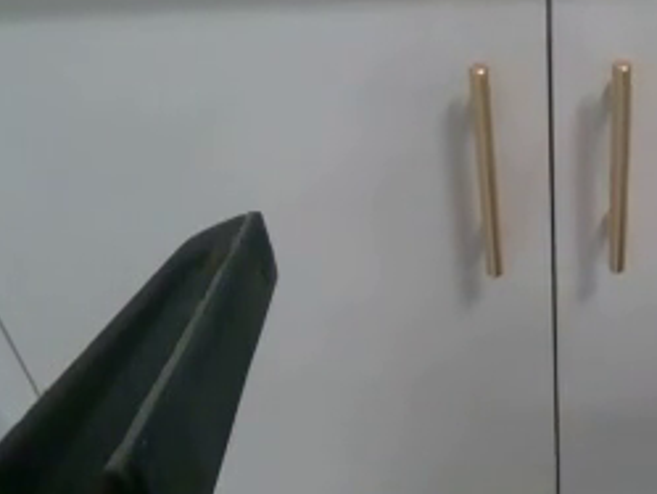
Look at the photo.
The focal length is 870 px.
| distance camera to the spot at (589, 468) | 71 cm |
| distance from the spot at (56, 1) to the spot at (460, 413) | 40 cm |
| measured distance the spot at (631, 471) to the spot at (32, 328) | 48 cm |
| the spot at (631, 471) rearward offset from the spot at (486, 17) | 22 cm |
